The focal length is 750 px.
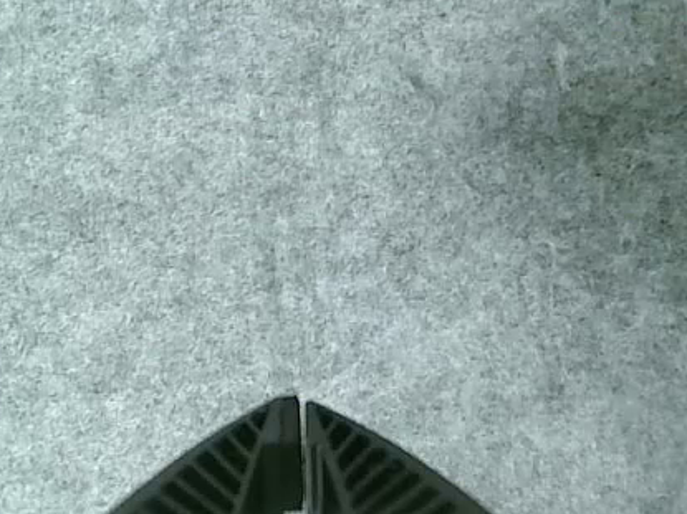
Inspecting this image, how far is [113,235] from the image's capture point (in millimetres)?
254

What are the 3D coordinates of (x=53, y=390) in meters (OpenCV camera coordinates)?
(-0.101, 0.047, 0.258)

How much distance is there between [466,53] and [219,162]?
0.086 meters

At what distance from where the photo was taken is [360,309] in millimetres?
243

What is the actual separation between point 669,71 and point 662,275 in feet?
0.201

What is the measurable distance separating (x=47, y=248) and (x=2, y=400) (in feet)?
0.185

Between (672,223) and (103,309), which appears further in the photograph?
(103,309)

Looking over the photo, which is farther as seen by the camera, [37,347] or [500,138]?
[37,347]

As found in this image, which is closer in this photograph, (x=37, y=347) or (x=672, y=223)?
(x=672, y=223)

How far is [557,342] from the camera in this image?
0.235 meters

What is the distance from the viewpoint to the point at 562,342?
0.769 feet

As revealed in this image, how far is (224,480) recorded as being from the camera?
4.34 inches

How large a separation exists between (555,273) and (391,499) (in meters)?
0.147

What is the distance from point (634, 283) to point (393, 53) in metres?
0.104

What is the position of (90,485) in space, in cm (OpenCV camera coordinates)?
(-8.8, 7.9, 25.7)

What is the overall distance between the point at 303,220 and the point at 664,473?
0.455 ft

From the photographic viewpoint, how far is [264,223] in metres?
0.247

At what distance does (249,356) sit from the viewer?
0.815 ft

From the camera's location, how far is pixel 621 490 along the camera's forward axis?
0.233 meters

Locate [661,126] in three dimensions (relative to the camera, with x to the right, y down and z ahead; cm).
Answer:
(9.6, -3.9, 22.9)

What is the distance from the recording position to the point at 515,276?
0.775ft
